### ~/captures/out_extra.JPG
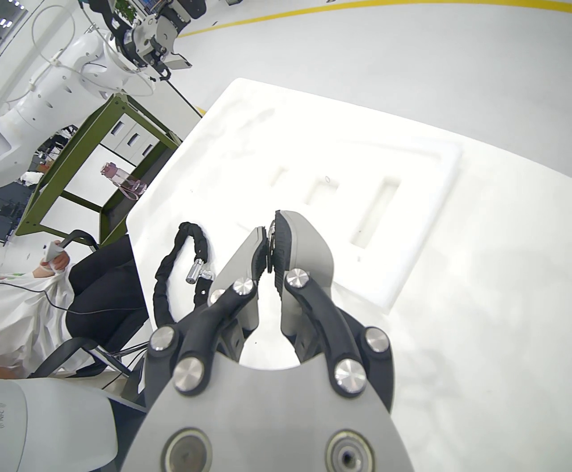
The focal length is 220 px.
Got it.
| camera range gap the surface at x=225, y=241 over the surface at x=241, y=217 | 0.06 m |
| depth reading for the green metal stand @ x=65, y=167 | 0.79 m |
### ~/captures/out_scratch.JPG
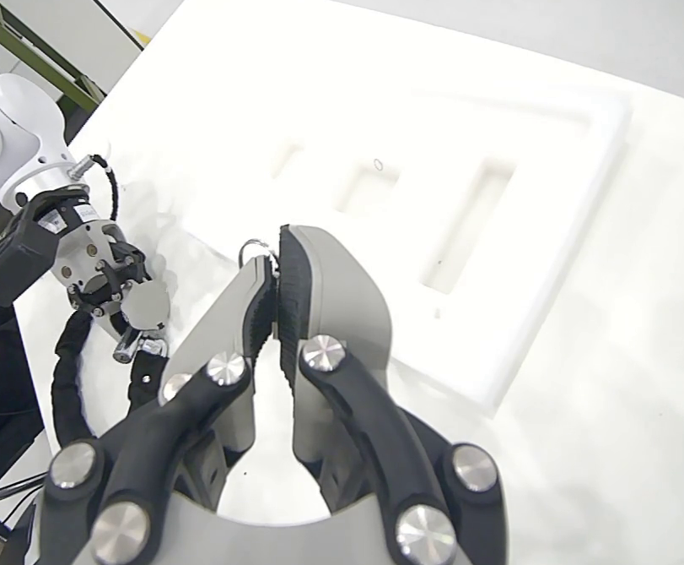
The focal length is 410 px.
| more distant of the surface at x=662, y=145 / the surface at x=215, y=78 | The surface at x=215, y=78 |
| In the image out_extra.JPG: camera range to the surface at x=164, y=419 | 0.05 m |
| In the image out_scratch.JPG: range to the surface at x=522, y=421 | 0.26 m |
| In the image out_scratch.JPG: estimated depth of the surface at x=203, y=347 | 0.09 m |
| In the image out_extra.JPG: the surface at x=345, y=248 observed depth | 0.26 m |
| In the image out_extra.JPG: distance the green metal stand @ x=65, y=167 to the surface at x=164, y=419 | 1.11 m |
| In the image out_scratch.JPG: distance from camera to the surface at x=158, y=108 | 0.54 m |
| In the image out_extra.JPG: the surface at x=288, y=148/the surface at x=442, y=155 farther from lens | The surface at x=288, y=148 |
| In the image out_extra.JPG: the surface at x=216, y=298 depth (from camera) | 0.08 m |
